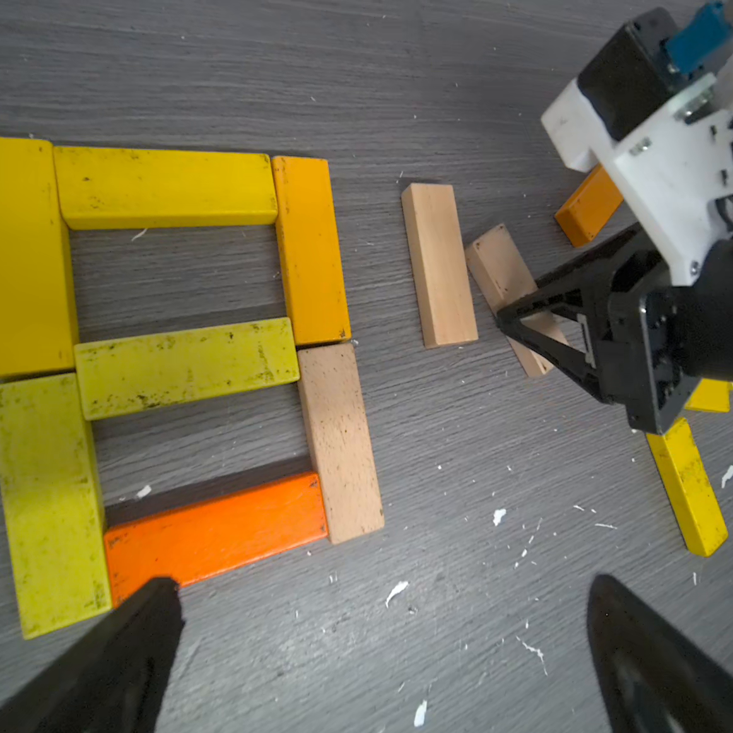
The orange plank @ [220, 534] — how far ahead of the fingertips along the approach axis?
7.0cm.
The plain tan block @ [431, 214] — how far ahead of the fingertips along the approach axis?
19.4cm.
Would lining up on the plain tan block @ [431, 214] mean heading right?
Yes.
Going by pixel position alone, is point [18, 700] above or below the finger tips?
Below.
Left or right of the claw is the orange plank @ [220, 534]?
Left.
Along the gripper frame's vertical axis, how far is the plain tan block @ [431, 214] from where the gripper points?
5.0cm up.
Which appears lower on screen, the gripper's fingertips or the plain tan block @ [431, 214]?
The gripper's fingertips.
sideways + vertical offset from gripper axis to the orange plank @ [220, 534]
6.6cm left, 5.6cm down.
